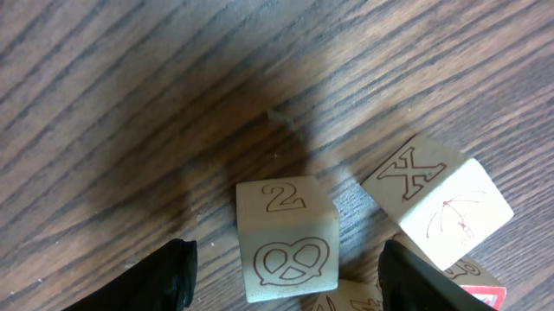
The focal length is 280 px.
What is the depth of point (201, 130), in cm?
9.9
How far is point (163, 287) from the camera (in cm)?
7.6
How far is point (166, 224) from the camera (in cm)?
10.9
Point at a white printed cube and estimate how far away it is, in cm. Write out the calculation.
Position in the image: (431, 187)
Opposite edges: (402, 230), (478, 163)
Size in the image = √((478 − 402)² + (230 − 163)²) = 101 px
Actual size ≈ 3.0 cm
Depth = focal length × actual size ÷ size in the image = 280 × 3.0 ÷ 101 = 8.3 cm
